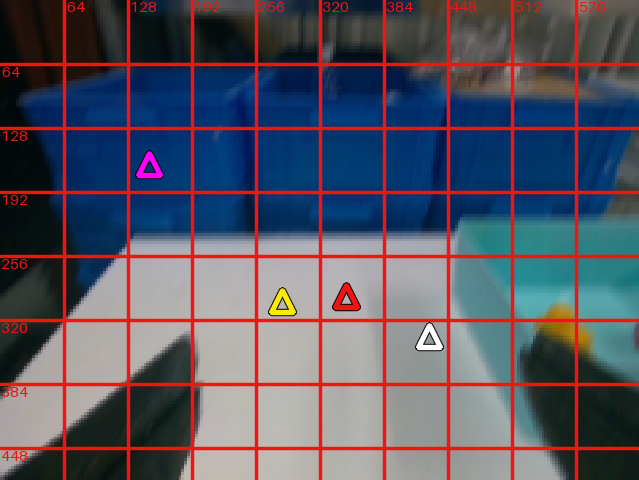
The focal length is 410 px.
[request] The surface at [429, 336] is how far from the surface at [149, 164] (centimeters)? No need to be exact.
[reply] 48 centimetres
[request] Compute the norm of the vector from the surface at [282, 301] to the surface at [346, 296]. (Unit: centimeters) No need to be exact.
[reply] 8 centimetres
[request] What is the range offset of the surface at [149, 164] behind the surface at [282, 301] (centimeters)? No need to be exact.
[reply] 10 centimetres
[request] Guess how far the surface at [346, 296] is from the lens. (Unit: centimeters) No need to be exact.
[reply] 52 centimetres
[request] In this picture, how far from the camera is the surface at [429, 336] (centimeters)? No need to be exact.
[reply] 46 centimetres
